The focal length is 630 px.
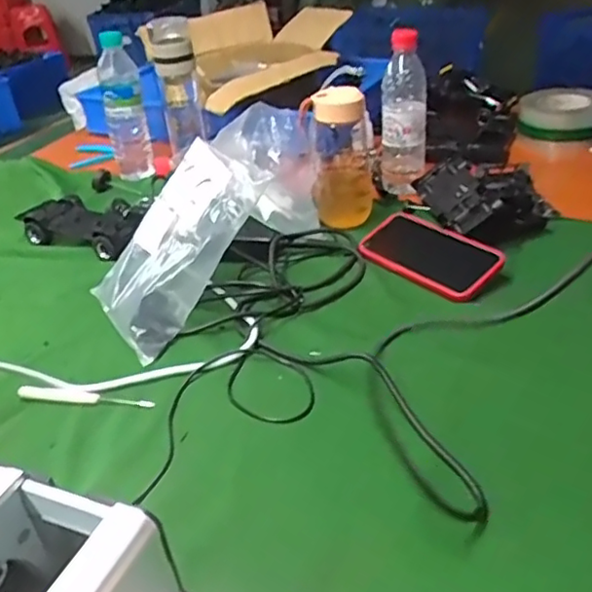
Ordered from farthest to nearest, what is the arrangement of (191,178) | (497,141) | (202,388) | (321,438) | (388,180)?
(497,141) > (388,180) > (191,178) > (202,388) > (321,438)

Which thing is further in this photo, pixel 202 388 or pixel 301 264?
pixel 301 264

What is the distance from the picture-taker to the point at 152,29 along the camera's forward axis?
1019 mm

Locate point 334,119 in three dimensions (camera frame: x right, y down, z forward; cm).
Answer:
(4.8, -22.2, 78.5)

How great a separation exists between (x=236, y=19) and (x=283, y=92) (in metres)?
0.30

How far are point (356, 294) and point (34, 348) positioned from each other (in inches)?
14.00

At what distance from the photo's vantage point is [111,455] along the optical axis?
54.2 cm

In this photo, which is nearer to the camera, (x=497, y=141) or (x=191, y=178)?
(x=191, y=178)

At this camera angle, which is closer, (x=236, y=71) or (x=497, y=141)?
(x=497, y=141)

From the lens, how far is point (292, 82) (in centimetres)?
109.2

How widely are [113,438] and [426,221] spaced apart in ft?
1.48

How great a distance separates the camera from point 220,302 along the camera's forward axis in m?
0.71

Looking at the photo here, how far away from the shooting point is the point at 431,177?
87.5cm

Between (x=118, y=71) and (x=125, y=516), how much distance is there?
87.9 cm

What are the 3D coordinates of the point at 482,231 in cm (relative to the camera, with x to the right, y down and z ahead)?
(23.2, -8.0, 77.6)

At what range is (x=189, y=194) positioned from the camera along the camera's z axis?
0.66 metres

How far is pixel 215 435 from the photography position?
1.792 feet

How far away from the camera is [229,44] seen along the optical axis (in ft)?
4.47

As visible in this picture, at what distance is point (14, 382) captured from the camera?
2.016 ft

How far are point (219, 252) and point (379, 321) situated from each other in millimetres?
183

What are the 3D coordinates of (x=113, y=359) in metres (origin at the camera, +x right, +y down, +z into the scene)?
(-0.191, 0.067, 0.653)

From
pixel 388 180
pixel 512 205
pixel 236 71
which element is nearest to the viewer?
pixel 512 205

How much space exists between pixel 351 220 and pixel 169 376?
383mm
